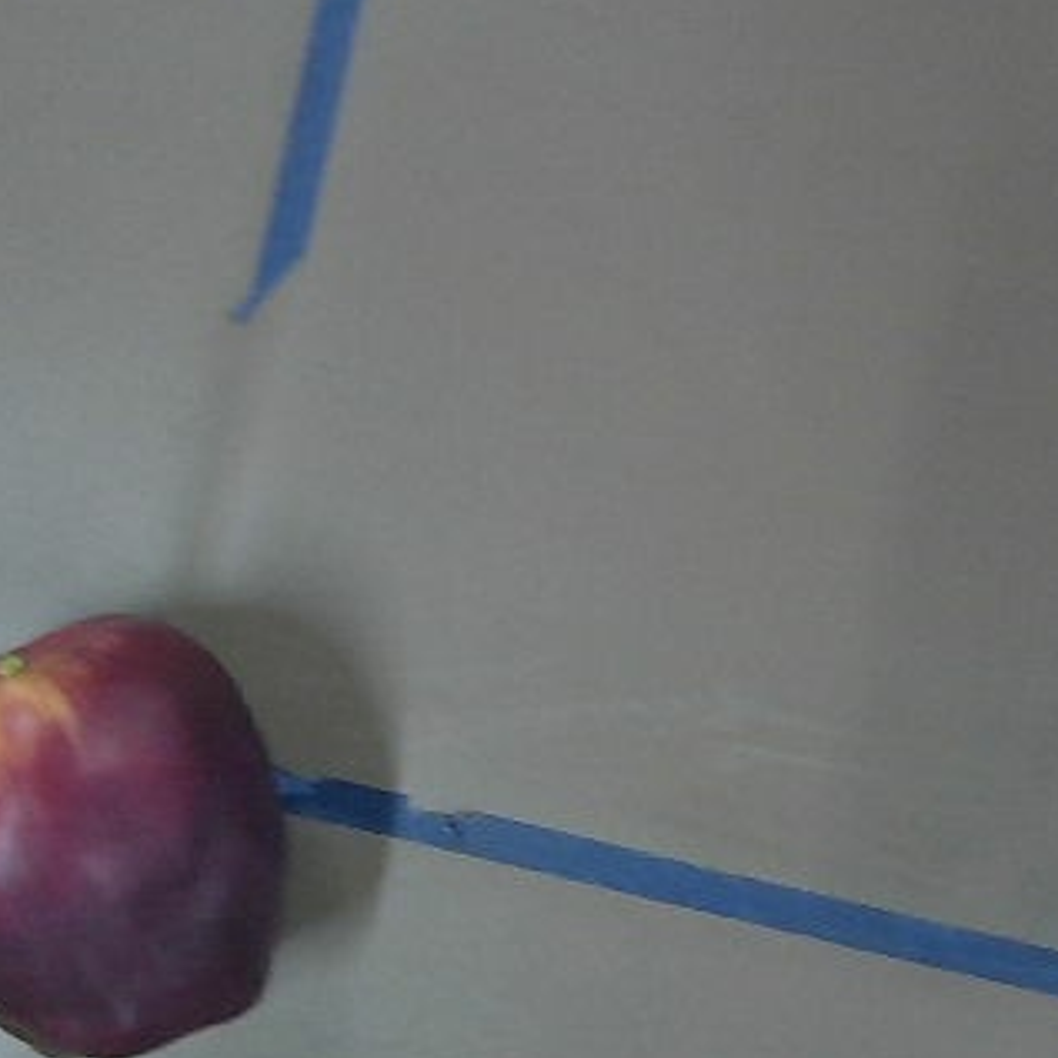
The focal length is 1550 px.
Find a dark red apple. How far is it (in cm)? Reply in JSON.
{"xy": [71, 796], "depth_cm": 28.4}
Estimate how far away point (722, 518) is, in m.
0.339
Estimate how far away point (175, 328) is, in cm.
34.1
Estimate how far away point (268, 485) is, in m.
0.341
